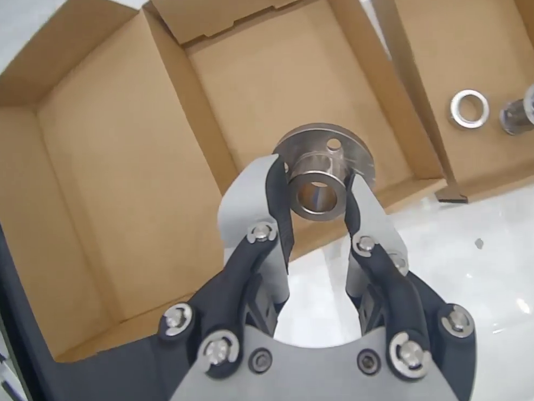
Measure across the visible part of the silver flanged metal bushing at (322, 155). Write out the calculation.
Real span ≈ 5.0 cm
Opposite edges: (313, 124), (341, 214)
Apparent span = sqrt((341 - 313)^2 + (214 - 124)^2) = 94 px
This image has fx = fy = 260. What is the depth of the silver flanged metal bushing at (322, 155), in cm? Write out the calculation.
Depth = focal length * real span / apparent span = 260 * 5.0 / 94 = 13.8 cm
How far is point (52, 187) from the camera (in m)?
0.312
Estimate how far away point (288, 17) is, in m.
0.327
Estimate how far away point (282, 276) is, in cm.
9.9
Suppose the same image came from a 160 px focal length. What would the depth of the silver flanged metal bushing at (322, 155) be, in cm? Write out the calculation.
Depth = focal length * real span / apparent span = 160 * 5.0 / 94 = 8.5 cm
